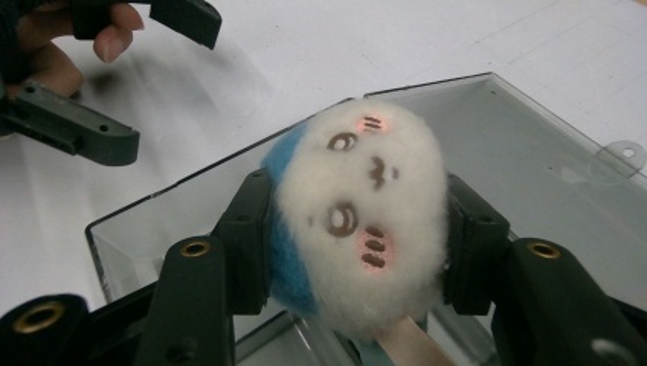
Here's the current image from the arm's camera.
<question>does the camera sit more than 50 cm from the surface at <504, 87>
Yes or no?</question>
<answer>No.</answer>
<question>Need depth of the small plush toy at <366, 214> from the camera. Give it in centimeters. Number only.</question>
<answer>8.0</answer>
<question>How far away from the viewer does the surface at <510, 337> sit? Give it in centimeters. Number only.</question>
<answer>6.4</answer>
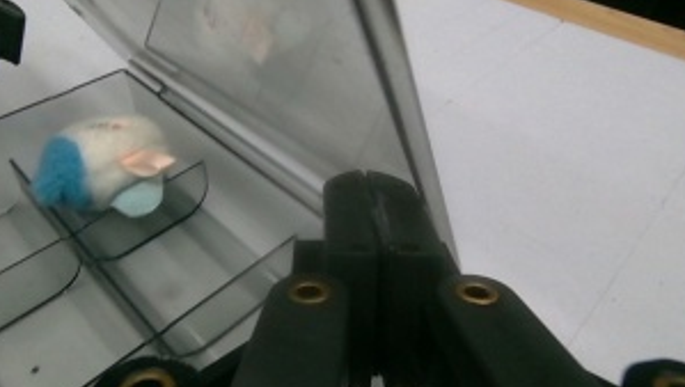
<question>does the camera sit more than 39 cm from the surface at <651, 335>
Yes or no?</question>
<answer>No.</answer>
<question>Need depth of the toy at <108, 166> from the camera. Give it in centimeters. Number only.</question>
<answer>18.2</answer>
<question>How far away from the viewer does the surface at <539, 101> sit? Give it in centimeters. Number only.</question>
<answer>29.9</answer>
